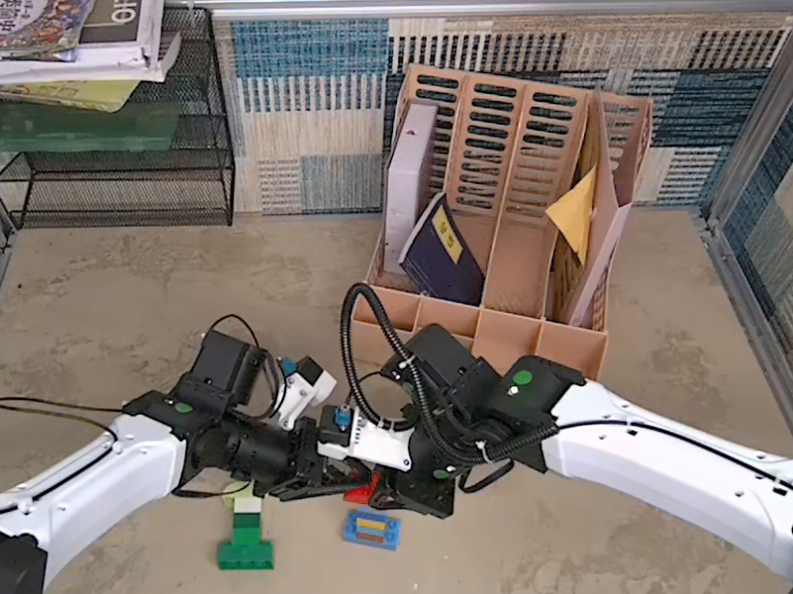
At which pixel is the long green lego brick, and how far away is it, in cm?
(233, 556), 86.5 cm
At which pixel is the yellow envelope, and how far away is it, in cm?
(572, 214), 87.9 cm
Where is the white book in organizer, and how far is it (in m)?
(412, 164), 0.997 m
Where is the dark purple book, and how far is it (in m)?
(439, 257), 1.043 m
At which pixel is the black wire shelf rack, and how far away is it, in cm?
(58, 161), 116.9 cm
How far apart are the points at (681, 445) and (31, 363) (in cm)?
86.3
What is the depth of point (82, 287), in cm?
115.2
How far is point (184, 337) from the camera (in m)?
1.09
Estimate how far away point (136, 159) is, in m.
1.18
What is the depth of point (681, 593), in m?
0.85
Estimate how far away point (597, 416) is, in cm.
55.6
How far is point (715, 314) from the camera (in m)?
1.12
